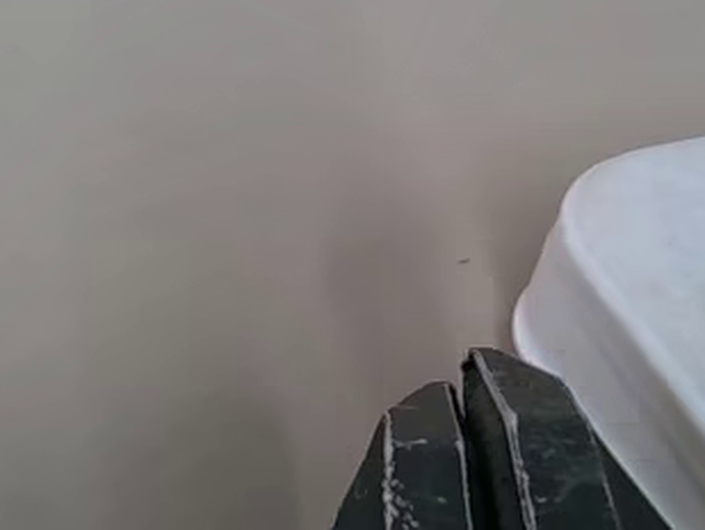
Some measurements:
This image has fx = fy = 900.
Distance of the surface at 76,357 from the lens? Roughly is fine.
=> 12 cm.
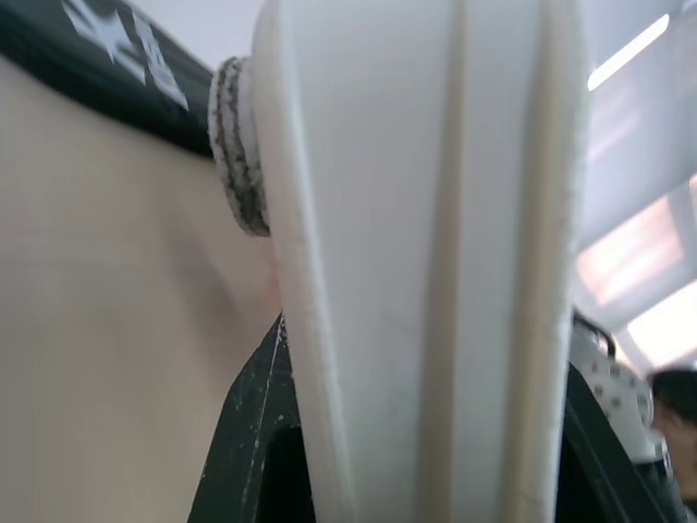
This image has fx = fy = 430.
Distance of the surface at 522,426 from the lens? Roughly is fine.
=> 6 cm.
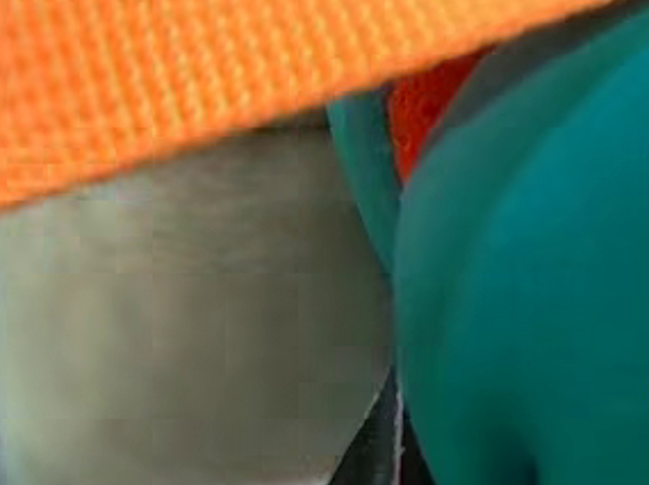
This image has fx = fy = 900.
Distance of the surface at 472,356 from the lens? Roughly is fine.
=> 6 cm.
